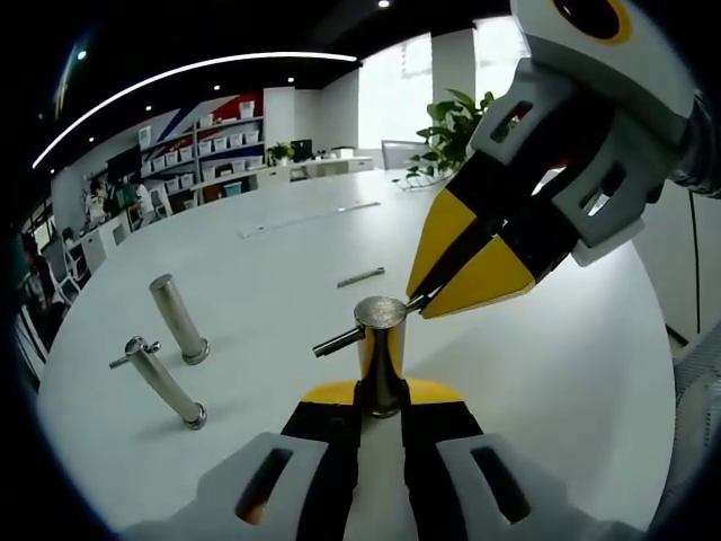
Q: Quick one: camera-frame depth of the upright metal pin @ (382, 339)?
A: About 8.4 cm.
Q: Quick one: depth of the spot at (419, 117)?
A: About 280.8 cm.
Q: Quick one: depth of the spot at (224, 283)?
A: About 22.6 cm.
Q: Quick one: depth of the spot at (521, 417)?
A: About 9.9 cm.
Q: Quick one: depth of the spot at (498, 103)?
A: About 7.2 cm.
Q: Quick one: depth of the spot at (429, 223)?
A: About 9.4 cm.
